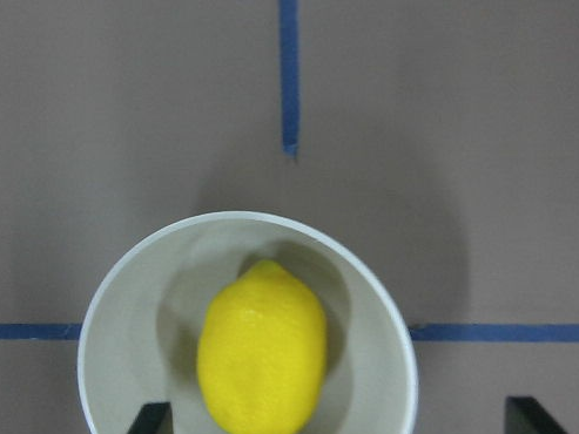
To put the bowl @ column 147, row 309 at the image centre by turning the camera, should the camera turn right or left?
Left
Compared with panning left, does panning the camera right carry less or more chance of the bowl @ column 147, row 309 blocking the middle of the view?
Less
